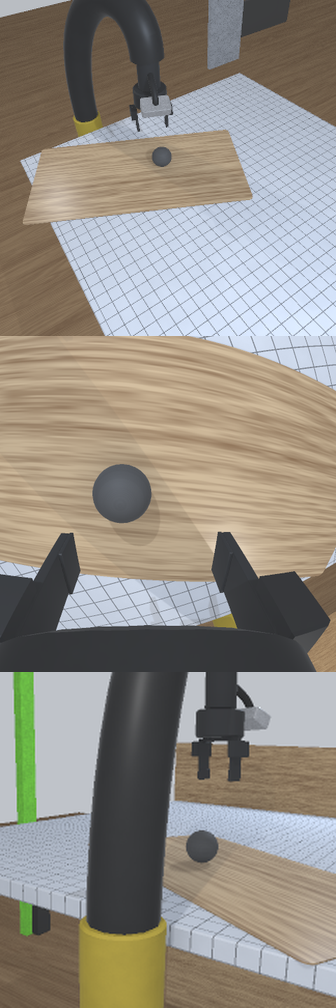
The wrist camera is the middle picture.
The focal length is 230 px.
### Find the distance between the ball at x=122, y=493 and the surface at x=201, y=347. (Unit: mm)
The distance from the ball at x=122, y=493 to the surface at x=201, y=347 is 169 mm.

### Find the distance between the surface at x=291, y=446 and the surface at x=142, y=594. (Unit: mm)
The distance from the surface at x=291, y=446 to the surface at x=142, y=594 is 281 mm.

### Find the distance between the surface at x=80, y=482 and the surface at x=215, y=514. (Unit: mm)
The distance from the surface at x=80, y=482 to the surface at x=215, y=514 is 160 mm.

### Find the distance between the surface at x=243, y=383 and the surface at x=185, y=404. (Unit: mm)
The distance from the surface at x=243, y=383 to the surface at x=185, y=404 is 71 mm.

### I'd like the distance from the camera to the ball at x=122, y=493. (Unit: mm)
Seen from the camera, the ball at x=122, y=493 lies at a depth of 188 mm.

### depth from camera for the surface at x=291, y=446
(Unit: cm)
The depth of the surface at x=291, y=446 is 25 cm.

